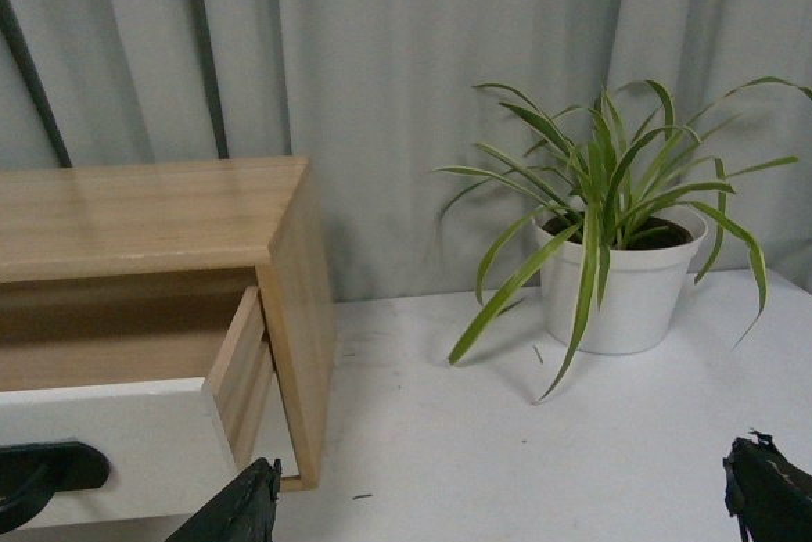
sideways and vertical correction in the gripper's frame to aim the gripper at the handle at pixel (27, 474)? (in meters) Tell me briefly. Shift 0.183 meters to the left and 0.100 meters down.
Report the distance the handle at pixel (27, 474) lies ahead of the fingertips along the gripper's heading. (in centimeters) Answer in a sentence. Along where the gripper points, the separation between its tips and the handle at pixel (27, 474) is 9.8 centimeters.
